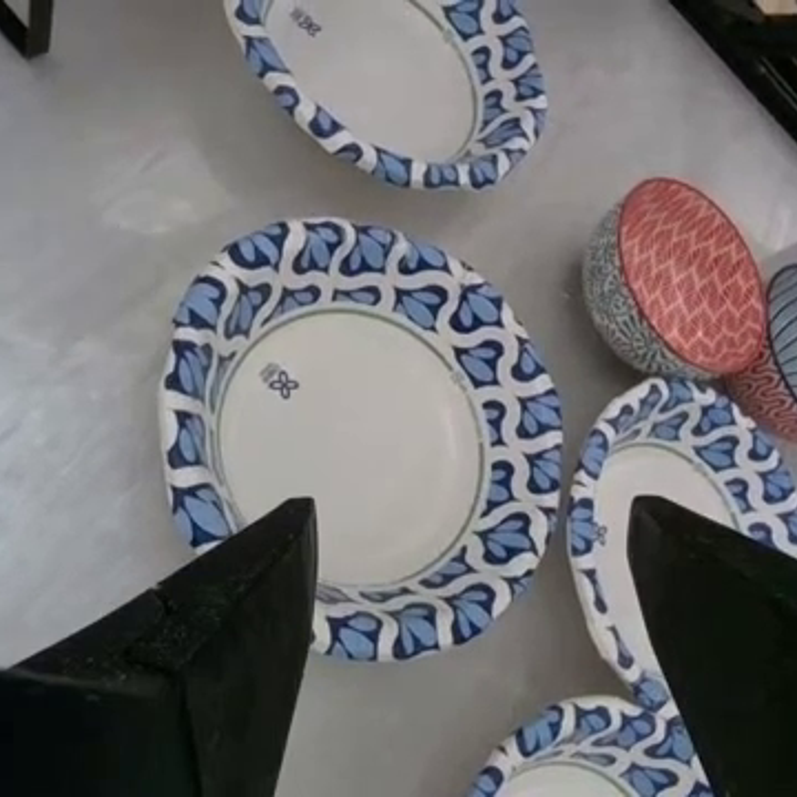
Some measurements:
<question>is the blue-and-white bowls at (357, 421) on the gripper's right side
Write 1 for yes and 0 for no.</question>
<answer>0</answer>
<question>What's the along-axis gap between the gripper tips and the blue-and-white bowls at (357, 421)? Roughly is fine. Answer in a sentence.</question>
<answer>The axial distance from the jaws to the blue-and-white bowls at (357, 421) is 217 mm.</answer>
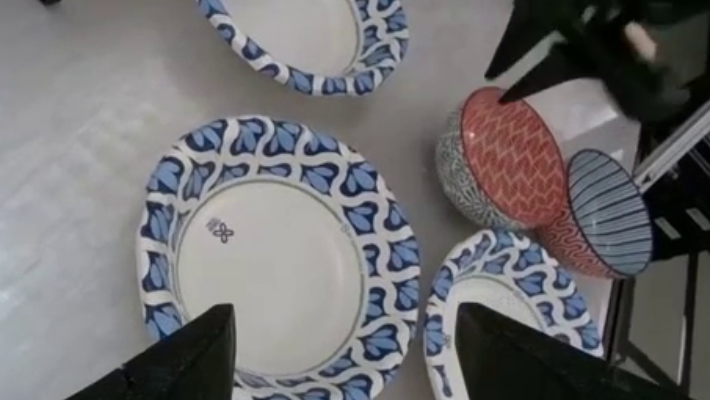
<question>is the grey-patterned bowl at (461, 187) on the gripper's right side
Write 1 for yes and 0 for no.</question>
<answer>1</answer>
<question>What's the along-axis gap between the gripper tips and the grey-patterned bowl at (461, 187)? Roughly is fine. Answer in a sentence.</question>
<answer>The axial distance from the jaws to the grey-patterned bowl at (461, 187) is 283 mm.</answer>
